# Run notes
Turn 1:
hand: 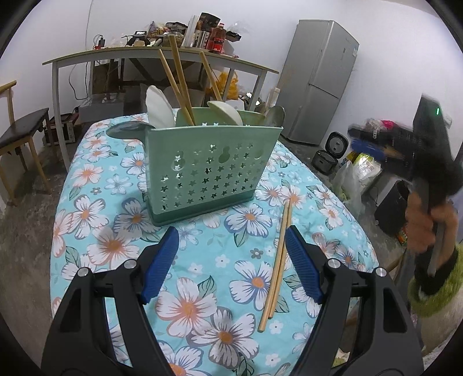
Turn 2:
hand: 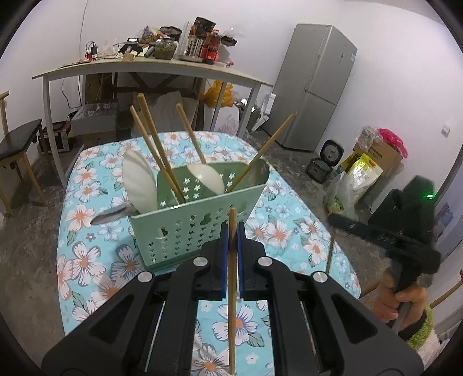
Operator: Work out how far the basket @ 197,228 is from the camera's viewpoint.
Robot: Depth: 22.6 centimetres.
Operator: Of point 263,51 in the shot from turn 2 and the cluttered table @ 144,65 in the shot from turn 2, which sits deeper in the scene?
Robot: Point 263,51 in the shot from turn 2 is further away.
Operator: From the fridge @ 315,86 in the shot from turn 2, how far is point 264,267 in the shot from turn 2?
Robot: Roughly 208.9 centimetres.
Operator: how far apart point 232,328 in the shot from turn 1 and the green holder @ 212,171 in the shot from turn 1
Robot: Approximately 19.3 centimetres.
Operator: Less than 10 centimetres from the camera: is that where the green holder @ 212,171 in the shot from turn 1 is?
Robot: no
